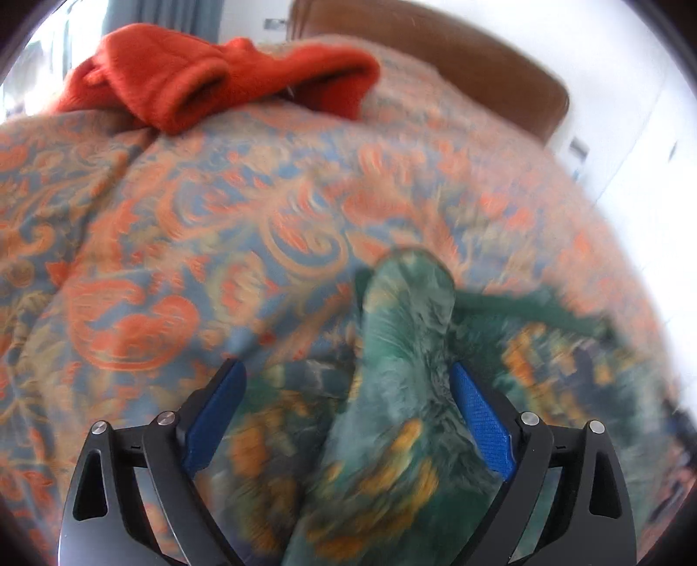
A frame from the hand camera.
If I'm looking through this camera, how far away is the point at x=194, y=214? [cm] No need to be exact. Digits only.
17

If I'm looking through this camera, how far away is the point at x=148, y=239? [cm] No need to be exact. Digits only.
15

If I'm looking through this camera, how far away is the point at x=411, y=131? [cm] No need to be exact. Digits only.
38

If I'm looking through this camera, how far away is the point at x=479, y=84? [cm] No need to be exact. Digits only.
109

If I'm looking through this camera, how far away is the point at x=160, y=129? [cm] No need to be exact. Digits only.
21

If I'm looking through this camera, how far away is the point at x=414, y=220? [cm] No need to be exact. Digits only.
24

